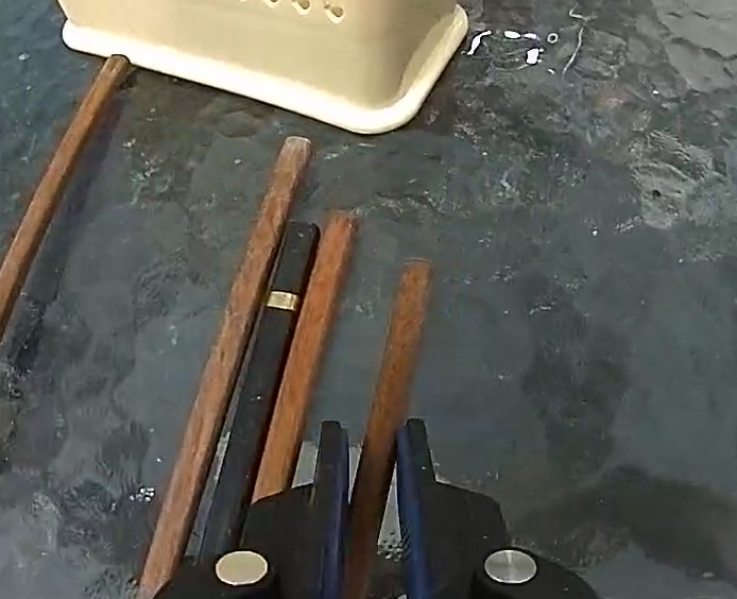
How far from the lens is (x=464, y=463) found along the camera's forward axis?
134 mm

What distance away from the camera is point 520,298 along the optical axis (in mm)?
151

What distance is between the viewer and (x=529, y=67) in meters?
0.19

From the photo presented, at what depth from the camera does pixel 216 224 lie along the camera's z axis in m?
0.17

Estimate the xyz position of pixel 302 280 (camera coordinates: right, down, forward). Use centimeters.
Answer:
(-1.5, -0.4, 15.1)

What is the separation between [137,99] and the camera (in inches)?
7.41

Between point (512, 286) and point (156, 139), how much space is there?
0.356ft

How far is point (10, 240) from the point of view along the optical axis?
6.53 inches

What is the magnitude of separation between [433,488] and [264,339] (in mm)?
59

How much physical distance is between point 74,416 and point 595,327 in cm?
12.4

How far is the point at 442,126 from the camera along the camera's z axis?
0.18 metres

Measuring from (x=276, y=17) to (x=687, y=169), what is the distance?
120mm

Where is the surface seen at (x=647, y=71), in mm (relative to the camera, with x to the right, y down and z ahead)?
(89, -72, 187)

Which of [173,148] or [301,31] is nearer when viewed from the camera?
[301,31]

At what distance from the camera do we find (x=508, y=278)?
15.4 cm

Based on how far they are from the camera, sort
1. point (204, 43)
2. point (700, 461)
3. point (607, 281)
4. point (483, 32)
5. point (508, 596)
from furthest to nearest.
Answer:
point (483, 32)
point (204, 43)
point (607, 281)
point (700, 461)
point (508, 596)

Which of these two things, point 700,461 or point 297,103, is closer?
point 700,461

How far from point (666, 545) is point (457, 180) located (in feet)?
0.34

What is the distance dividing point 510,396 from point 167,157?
0.371 ft

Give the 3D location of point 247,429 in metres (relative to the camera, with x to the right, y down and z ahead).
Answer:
(-0.025, 0.028, 0.135)

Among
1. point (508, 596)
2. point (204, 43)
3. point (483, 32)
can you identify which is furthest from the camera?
point (483, 32)

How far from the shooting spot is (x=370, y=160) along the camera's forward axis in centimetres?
17.2

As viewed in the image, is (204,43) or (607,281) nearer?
(607,281)
